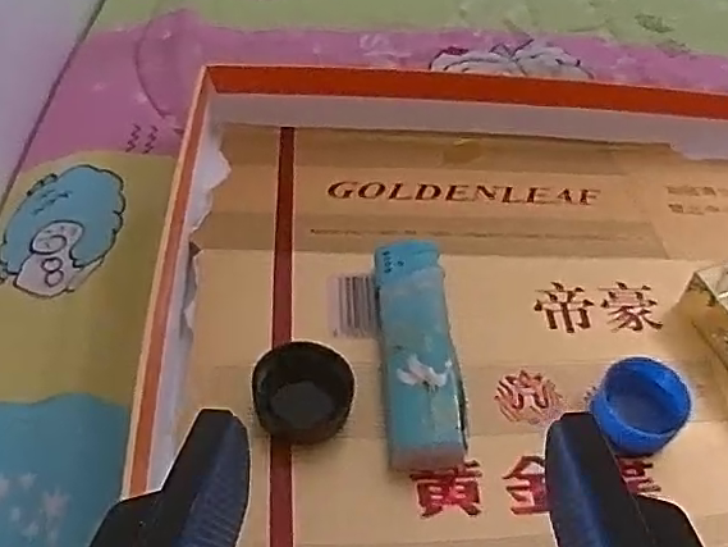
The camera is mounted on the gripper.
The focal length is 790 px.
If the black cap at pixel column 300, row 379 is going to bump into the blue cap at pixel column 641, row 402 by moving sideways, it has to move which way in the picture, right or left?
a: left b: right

b

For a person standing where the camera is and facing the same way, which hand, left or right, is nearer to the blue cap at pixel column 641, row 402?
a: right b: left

a

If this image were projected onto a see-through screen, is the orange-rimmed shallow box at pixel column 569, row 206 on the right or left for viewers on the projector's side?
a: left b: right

b

